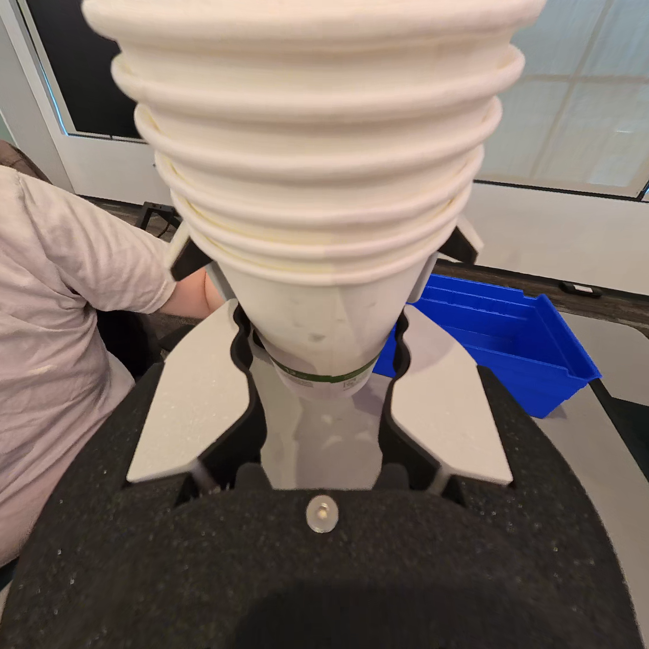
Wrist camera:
(1) Which is further off, the table at (604, 354) or the point at (120, 609)? Reply in plain English.
Solution: Comparing the point at (120, 609) and the table at (604, 354), the more distant object is the table at (604, 354).
(2) Which is further off, the point at (365, 453) or the point at (97, 92)? Reply in plain English.
Solution: Comparing the point at (97, 92) and the point at (365, 453), the more distant object is the point at (97, 92).
(3) Which is further off, the point at (305, 107) or the point at (509, 365)? Reply in plain English.
Solution: Comparing the point at (509, 365) and the point at (305, 107), the more distant object is the point at (509, 365).
(4) Which is further off, the point at (36, 512) or the point at (150, 42)? Reply in plain English.
Solution: Comparing the point at (150, 42) and the point at (36, 512), the more distant object is the point at (36, 512).
(5) Judging from the image, how far is the point at (509, 365) from the table at (604, 354) (cm)? Reply in plain English.
Solution: Straight-line distance, the point at (509, 365) to the table at (604, 354): 34.1 centimeters.
(6) Find the real distance, not the image one, between the point at (36, 512) and the point at (305, 107). [cm] Reply in plain English.
Solution: As the crow flies, the point at (36, 512) to the point at (305, 107) is 51.3 centimeters.
